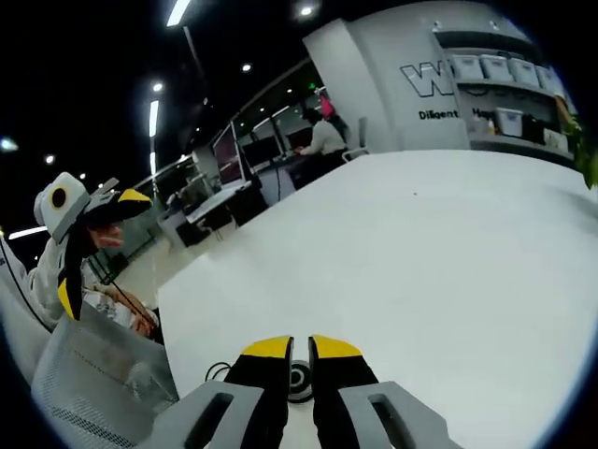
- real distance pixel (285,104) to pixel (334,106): 180 cm.
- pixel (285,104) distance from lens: 336 cm.
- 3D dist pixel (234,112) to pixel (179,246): 313 cm.
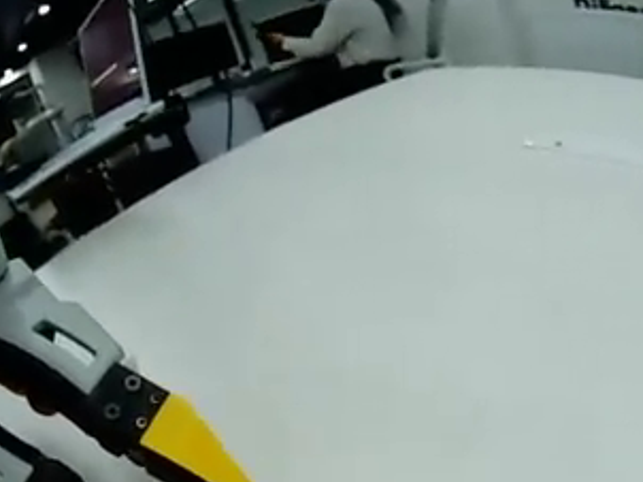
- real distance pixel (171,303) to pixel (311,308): 11 cm.
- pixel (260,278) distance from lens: 31 cm.
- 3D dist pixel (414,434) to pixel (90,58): 93 cm.
